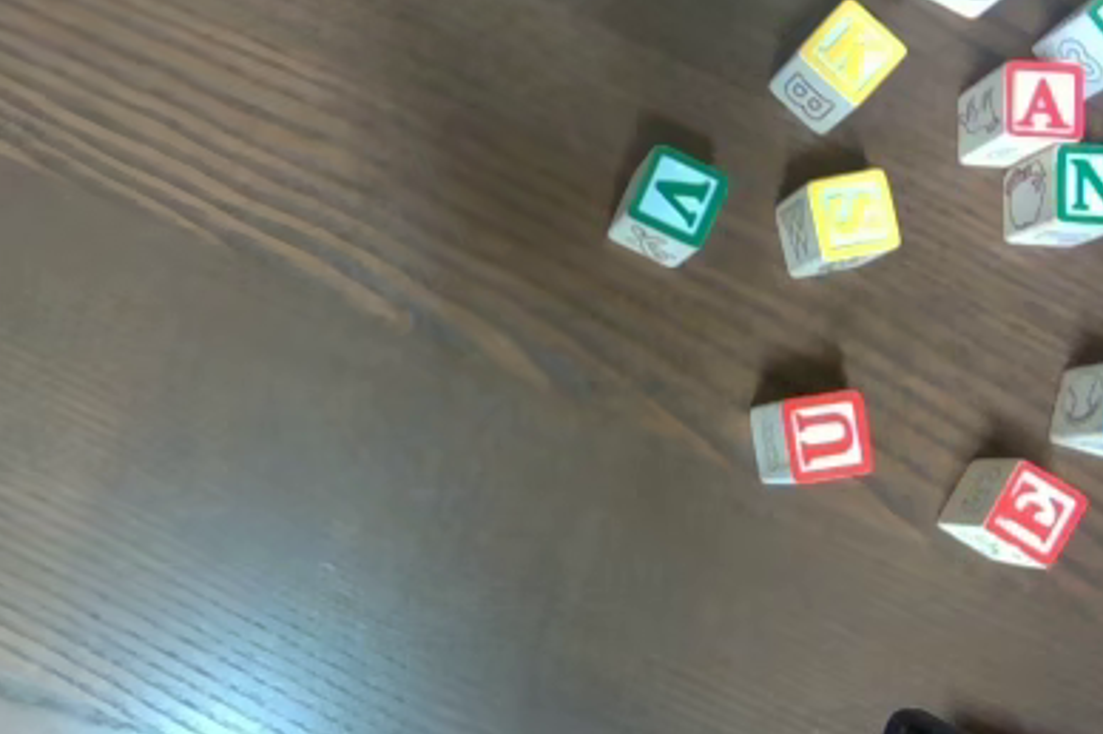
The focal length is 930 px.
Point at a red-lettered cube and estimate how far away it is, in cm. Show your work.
Position in the image: (811, 433)
Edge pixels: (758, 449), (867, 431)
Size in the image = √((867 - 758)² + (449 - 431)²) = 110 px
True size ≈ 3.8 cm
Depth = focal length × true size / size in the image = 930 × 3.8 / 110 = 32.1 cm
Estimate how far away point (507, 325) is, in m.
0.361
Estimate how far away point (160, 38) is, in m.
0.364
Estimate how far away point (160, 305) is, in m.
0.359
